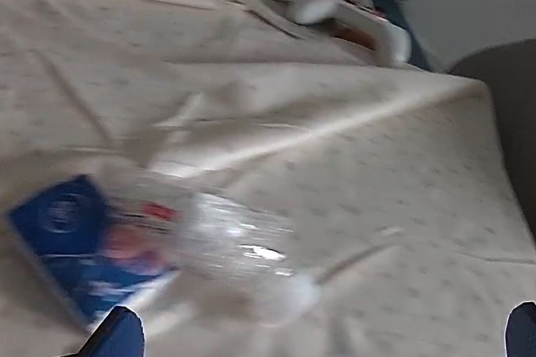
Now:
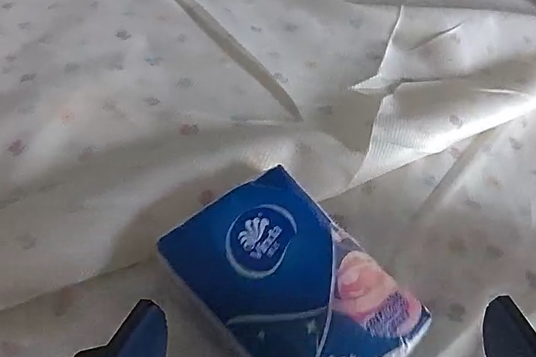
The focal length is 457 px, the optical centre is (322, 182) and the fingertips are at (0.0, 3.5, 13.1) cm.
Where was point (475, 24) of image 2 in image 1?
[275, 75]
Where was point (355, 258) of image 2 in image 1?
[123, 227]
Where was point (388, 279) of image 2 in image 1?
[146, 243]
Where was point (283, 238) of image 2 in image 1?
[80, 213]
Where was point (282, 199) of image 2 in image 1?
[83, 191]
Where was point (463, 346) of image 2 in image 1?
[204, 296]
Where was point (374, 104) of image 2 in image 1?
[166, 136]
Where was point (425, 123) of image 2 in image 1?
[203, 149]
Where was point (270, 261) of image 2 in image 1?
[71, 225]
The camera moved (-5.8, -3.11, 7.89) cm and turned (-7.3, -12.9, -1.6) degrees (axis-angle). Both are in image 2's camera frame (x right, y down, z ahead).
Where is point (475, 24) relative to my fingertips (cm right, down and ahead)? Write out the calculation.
Same point in image 1: (275, 75)
Lens distortion: too large to triangulate
Depth by eye ≈ 28.2 cm
Right of the camera ≈ 10.3 cm
Down from the camera ≈ -10.6 cm
From the fingertips = (right, down, depth) − fingertips = (10.3, -10.6, 28.2) − (0.0, 3.5, 13.1) = (10.3, -14.1, 15.1) cm
Between the fingers? no
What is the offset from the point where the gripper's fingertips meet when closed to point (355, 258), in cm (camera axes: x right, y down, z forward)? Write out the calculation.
Same point in image 1: (123, 227)
Lens distortion: too large to triangulate
Depth by eye ≈ 14.0 cm
Right of the camera = (x − centre x) × depth / focal length = (355 − 322) × 14.0 / 457 = 1.0 cm
Down from the camera = (y − centre y) × depth / focal length = (258 − 182) × 14.0 / 457 = 2.3 cm
From the fingertips = (right, down, depth) − fingertips = (1.0, 2.3, 14.0) − (0.0, 3.5, 13.1) = (1.0, -1.2, 0.9) cm
Between the fingers? maybe
